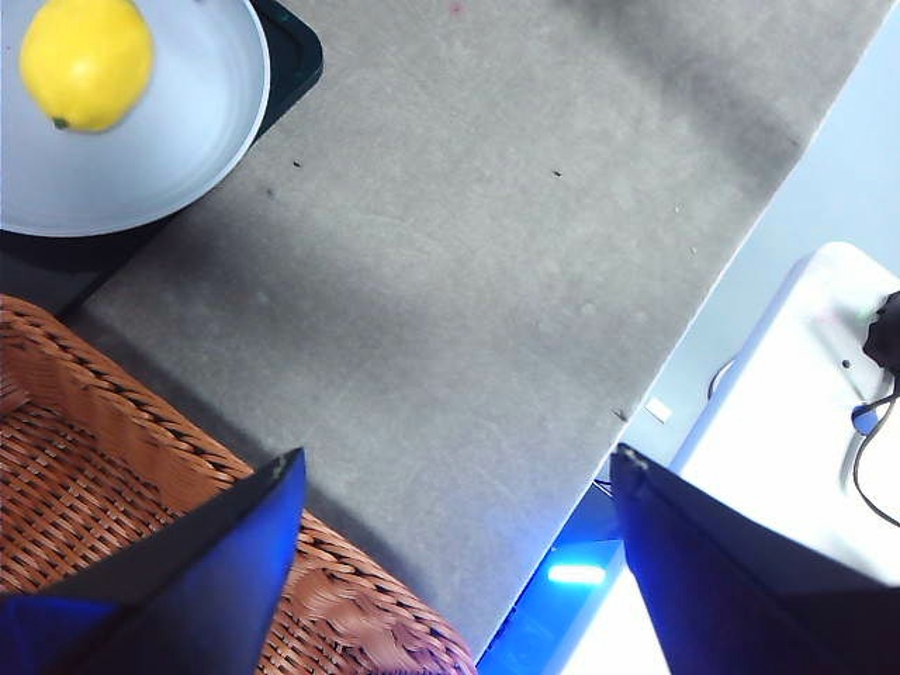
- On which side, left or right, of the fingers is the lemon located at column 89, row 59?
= left
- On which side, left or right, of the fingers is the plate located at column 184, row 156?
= left
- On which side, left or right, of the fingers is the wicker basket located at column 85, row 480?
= left
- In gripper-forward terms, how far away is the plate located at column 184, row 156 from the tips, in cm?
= 27.0
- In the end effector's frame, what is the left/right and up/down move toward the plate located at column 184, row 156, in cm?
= left: 15.9 and up: 4.0
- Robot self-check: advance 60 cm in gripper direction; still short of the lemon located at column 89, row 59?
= Nope.
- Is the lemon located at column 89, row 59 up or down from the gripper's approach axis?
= up
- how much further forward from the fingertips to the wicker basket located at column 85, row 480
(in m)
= 0.158
